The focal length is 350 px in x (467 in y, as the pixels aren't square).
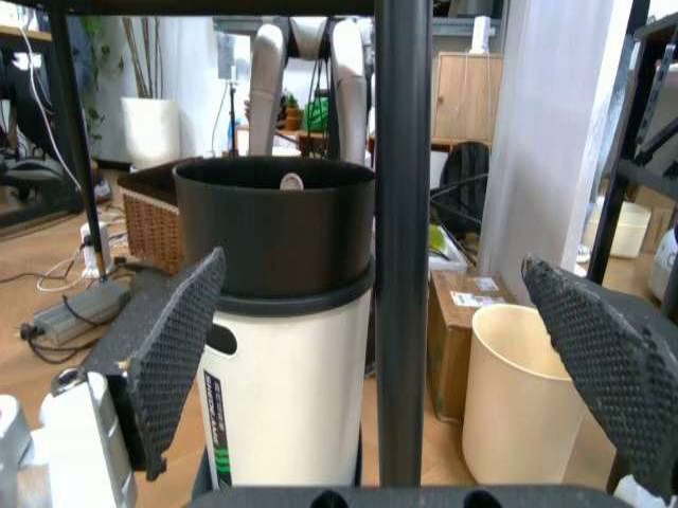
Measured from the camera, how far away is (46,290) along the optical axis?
124.8 centimetres

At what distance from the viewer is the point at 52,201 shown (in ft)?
6.145

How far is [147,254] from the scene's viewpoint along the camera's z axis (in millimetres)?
1116

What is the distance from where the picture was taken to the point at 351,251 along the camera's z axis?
32.1 cm

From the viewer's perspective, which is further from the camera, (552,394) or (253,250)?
(552,394)

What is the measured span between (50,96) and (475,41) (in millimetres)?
2510

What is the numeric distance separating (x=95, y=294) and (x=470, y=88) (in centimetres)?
198.8

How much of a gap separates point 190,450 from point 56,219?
68.95 inches

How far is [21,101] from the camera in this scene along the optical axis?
201.7 centimetres

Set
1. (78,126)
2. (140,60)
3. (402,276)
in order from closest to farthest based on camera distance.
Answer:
(402,276), (78,126), (140,60)

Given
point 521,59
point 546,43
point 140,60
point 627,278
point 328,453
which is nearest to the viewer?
point 328,453

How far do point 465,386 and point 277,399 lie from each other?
24.94 inches

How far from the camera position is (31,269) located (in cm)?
137.8

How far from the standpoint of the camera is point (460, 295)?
0.879 meters

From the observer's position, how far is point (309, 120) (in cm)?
220.3

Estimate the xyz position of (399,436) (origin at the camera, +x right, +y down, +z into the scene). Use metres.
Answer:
(0.056, 0.119, 0.297)

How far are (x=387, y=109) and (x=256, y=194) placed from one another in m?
0.115

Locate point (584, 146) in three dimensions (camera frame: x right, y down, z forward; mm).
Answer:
(451, -147, 614)

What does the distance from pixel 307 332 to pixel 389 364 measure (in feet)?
0.243

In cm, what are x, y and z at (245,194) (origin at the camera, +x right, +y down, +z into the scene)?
(-7.4, -3.7, 28.1)

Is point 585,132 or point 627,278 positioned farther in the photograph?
point 627,278

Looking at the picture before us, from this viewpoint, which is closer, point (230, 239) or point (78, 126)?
point (230, 239)

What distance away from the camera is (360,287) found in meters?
0.336
